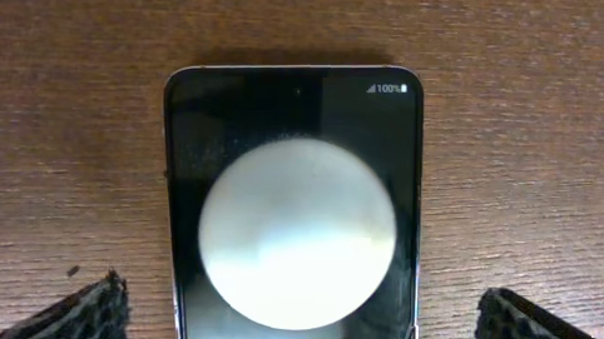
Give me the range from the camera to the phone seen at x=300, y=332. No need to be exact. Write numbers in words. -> Five inches
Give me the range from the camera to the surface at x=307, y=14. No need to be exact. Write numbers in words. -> Five inches
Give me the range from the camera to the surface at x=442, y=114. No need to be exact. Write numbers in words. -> Five inches
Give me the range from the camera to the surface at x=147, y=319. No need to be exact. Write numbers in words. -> Five inches
